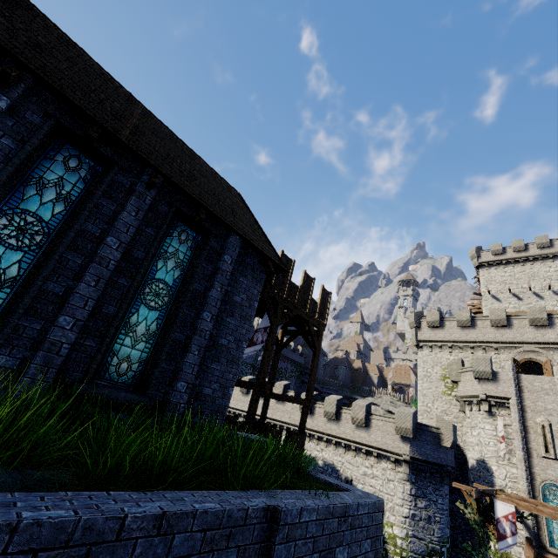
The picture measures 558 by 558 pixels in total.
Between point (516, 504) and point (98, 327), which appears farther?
point (516, 504)

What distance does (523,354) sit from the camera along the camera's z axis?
26.6 meters

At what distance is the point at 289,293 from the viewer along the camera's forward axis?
14.5 metres

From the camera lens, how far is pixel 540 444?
20.8m

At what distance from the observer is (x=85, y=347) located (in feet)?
19.5

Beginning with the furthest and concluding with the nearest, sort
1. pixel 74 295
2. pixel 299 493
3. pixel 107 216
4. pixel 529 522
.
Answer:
1. pixel 529 522
2. pixel 107 216
3. pixel 74 295
4. pixel 299 493

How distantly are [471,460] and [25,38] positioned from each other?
3542 cm

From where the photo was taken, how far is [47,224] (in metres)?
5.93

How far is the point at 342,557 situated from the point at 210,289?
6423 millimetres

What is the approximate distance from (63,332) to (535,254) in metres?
51.9

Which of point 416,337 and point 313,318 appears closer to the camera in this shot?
point 313,318

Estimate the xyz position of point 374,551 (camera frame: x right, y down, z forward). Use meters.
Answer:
(1.75, 5.00, 5.12)

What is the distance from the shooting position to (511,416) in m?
22.6

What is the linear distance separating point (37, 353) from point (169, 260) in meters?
3.57

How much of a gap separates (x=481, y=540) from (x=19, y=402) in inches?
819

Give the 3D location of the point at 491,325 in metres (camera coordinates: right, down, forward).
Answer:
(21.89, 4.81, 28.77)

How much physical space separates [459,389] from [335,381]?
4515 cm

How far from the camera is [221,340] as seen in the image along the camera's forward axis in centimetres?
879

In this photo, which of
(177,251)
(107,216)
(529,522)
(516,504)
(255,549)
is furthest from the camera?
(529,522)

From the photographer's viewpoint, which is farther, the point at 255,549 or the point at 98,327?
the point at 98,327

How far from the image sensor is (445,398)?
28891 mm

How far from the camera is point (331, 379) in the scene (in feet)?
227

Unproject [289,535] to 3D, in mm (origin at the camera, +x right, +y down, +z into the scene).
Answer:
(142, 3334, 3623)
